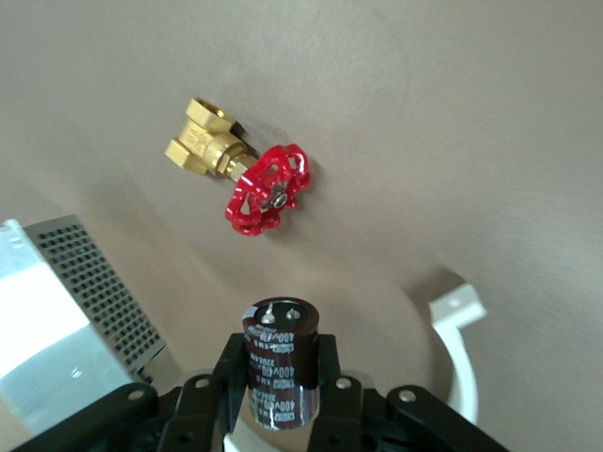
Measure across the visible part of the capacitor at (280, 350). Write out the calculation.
Actual span ≈ 5.2 cm
Endpoints: (280, 298), (280, 430)
Apparent span = 430 - 298 = 132 px
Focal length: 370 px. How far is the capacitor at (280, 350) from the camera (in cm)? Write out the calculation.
Distance = focal length * actual span / apparent span = 370 * 5.2 / 132 = 14.6 cm
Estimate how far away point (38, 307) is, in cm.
21.3
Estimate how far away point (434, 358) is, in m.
0.21
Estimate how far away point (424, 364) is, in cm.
21.7
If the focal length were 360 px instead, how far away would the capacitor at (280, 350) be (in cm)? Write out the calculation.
Distance = focal length * actual span / apparent span = 360 * 5.2 / 132 = 14.2 cm
